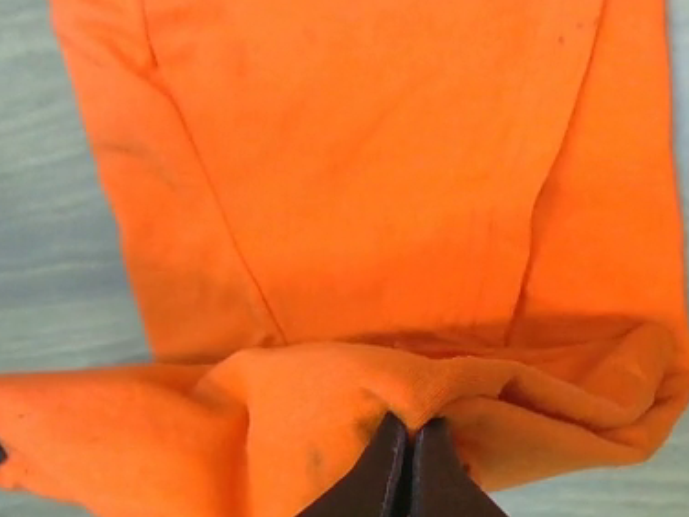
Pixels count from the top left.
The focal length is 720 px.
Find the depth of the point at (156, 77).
31.3 centimetres or so.
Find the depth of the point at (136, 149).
32.0 centimetres or so.
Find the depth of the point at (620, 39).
23.8 centimetres or so.
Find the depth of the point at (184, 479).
20.4 centimetres or so.
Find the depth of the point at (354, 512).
9.2 centimetres or so.
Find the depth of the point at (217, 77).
30.2 centimetres or so.
